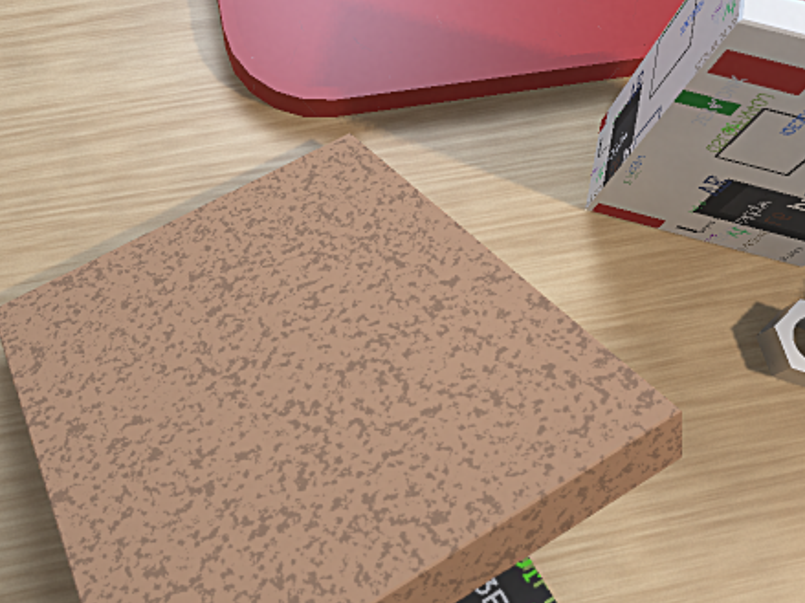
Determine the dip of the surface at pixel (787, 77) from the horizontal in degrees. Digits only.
90

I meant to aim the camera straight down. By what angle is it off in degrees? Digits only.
19

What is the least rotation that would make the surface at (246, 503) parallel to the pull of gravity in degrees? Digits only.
56

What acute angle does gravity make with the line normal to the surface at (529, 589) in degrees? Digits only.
0

